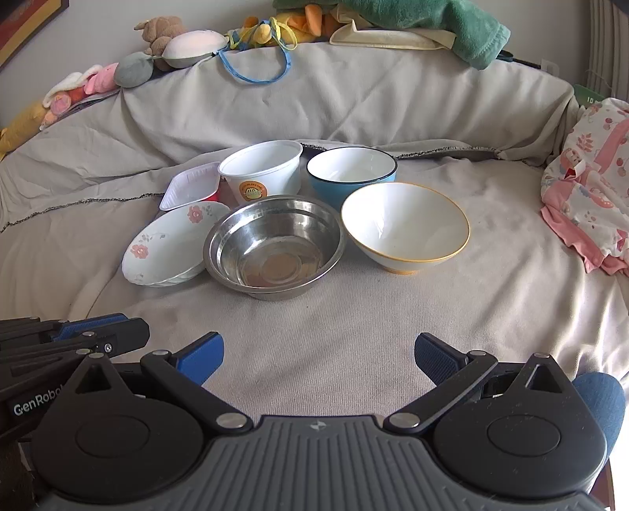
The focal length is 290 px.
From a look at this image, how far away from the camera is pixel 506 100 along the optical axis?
540 mm

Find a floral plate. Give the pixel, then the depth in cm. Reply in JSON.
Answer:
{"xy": [172, 244], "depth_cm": 43.9}

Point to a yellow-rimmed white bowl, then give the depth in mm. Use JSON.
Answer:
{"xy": [405, 226], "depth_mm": 378}

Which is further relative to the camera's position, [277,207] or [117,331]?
[277,207]

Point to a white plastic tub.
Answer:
(261, 168)

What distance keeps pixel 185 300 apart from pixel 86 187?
0.78 metres

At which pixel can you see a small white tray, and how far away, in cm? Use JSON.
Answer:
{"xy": [190, 184], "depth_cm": 57.9}

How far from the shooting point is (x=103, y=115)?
23.96 inches

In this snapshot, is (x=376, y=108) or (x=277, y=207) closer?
(x=277, y=207)

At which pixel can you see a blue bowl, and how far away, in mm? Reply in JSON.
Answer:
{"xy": [351, 170], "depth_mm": 476}

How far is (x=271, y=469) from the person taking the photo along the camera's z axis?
0.04 meters

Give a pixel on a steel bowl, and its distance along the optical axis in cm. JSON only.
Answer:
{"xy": [274, 247], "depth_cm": 39.5}

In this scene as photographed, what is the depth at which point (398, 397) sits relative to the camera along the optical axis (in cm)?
24.7

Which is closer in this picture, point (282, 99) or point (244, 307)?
point (244, 307)

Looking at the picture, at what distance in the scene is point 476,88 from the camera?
0.54 metres

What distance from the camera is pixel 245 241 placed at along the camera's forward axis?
383mm

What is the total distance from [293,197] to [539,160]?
69.5 centimetres

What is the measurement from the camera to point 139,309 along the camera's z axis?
347 millimetres

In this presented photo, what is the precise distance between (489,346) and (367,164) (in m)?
0.34

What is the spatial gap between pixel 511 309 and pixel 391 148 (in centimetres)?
50.1

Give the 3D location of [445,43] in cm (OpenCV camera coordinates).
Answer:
(28.3, -49.7, 46.7)

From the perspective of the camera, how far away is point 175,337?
30.8cm

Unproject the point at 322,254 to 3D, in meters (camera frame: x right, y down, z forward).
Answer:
(0.005, -0.014, 0.367)
